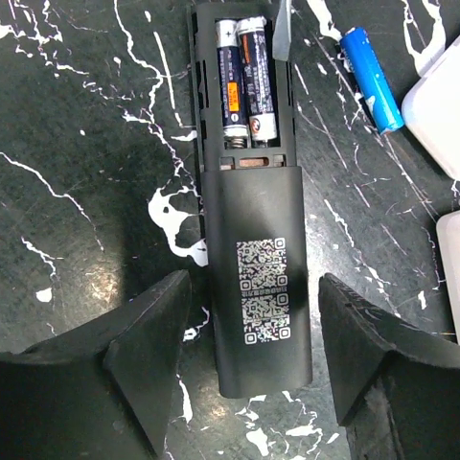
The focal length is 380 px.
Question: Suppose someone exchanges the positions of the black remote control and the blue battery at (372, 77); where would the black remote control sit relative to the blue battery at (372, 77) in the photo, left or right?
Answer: right

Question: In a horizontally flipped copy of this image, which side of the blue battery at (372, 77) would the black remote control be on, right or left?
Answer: right

